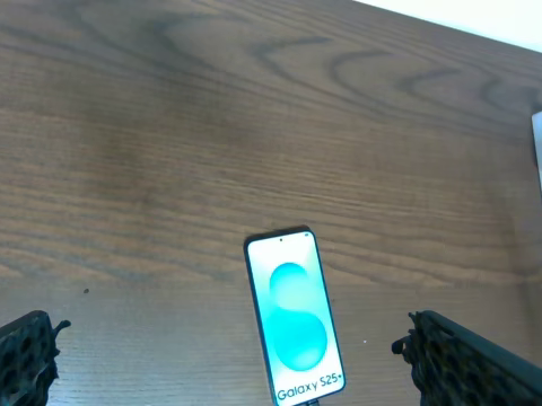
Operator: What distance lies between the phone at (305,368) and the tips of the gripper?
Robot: 28.4 centimetres
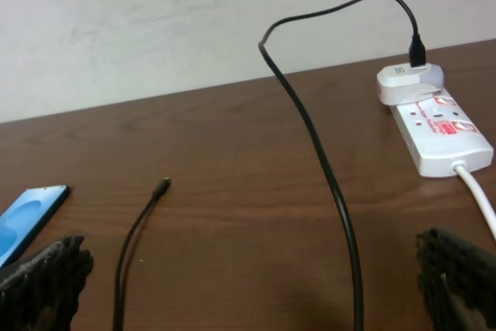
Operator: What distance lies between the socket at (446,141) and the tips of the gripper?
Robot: 29.9 centimetres
